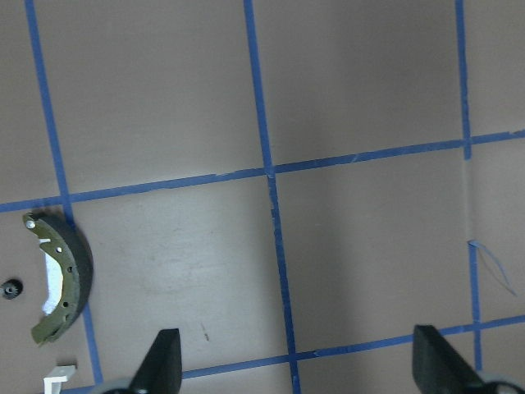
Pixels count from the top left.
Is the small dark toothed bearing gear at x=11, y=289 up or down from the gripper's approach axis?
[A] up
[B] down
[B] down
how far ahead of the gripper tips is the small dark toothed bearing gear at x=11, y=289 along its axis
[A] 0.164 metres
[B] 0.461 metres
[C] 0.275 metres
[C] 0.275 metres
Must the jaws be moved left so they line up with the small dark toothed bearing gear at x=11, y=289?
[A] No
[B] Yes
[B] Yes
